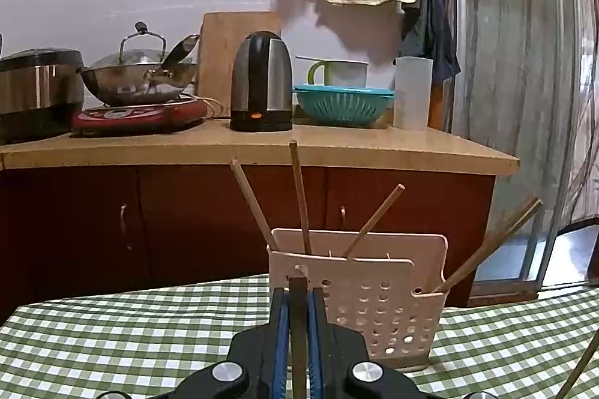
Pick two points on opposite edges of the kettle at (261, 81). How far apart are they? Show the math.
Actual size ≈ 13.6 cm
Edges: (231, 81), (291, 81)
Size in pixels = 291 − 231 = 60 px
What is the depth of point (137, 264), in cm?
72.5
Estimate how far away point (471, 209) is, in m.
0.724
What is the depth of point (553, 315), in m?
0.458
